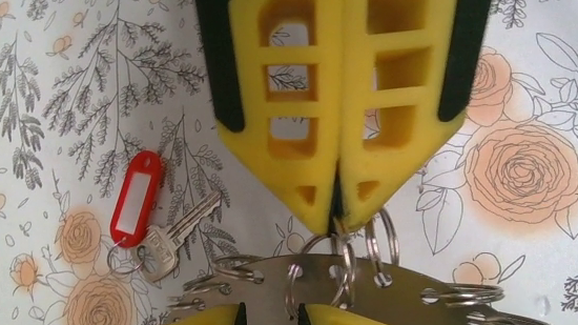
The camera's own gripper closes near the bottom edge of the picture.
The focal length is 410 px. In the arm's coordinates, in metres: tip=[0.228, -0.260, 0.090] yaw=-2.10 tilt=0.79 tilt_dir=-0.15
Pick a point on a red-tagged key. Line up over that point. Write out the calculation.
Red-tagged key: pixel (127, 225)
Spot straight below the gripper: (296, 317)
Gap right in the picture: about -0.101 m
Gap up in the picture: about 0.037 m
Picture right, in the arm's axes = (cos(yaw), sin(yaw)) = (cos(-2.10), sin(-2.10)) = (-0.505, -0.863)
Picture up, in the arm's axes = (-sin(yaw), cos(yaw)) = (0.863, -0.505)
Move = gap right * picture right + gap up * picture up = -0.101 * (-0.505, -0.863) + 0.037 * (0.863, -0.505) = (0.083, 0.068) m
Goal = tip + move = (0.228, -0.260) + (0.083, 0.068) = (0.311, -0.192) m
Length of the move = sqrt(0.083^2 + 0.068^2) = 0.107 m
Lined up before moving (within 0.02 m)? 0.107 >= 0.02, so no
